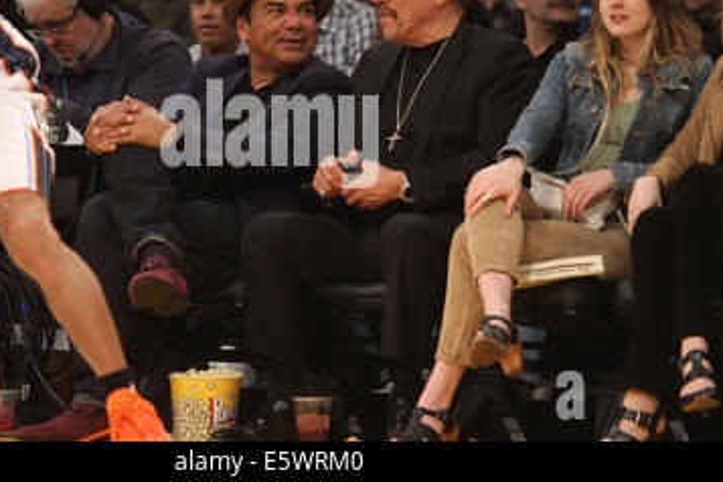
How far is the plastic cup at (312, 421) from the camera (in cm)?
811.7
